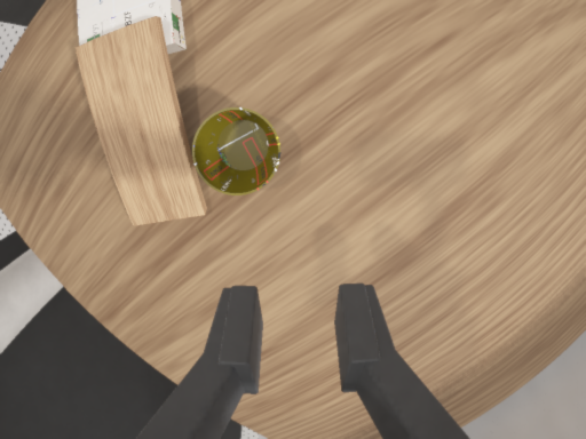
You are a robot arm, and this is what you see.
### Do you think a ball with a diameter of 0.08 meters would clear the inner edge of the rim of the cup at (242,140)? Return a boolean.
False

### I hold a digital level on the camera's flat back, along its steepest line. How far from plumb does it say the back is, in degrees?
69°.

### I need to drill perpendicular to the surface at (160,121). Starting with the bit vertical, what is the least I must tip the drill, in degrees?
12°.

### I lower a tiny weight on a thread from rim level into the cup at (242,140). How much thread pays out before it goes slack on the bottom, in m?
0.03 meters.

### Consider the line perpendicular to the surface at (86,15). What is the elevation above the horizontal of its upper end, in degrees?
90°.

